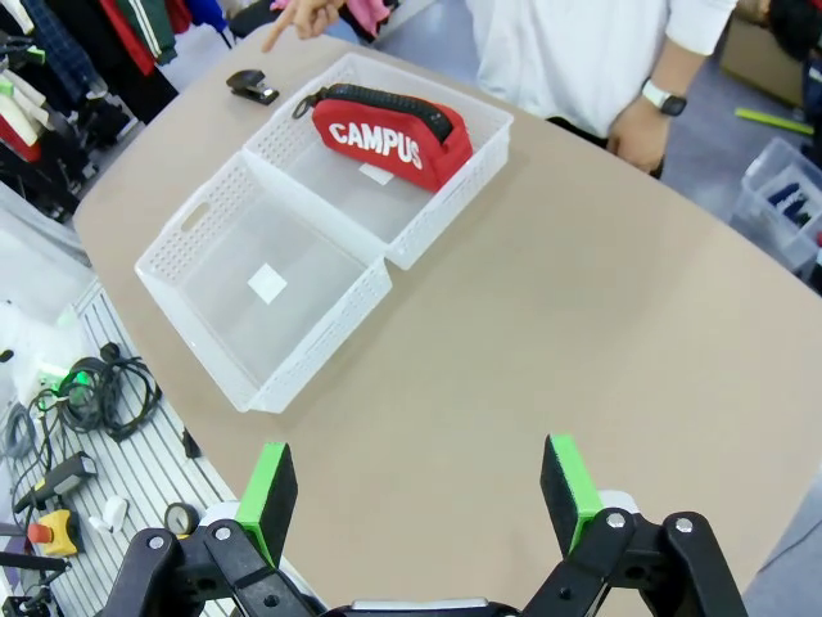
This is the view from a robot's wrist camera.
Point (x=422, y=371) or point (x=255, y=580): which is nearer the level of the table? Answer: Point (x=422, y=371).
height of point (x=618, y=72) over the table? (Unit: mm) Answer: 45 millimeters.
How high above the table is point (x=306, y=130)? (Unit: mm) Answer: 29 millimeters.
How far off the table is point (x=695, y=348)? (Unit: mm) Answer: 0 millimeters.
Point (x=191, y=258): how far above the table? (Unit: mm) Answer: 18 millimeters.
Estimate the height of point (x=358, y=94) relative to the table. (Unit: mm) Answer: 105 millimeters.
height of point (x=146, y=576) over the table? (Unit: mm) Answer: 379 millimeters.
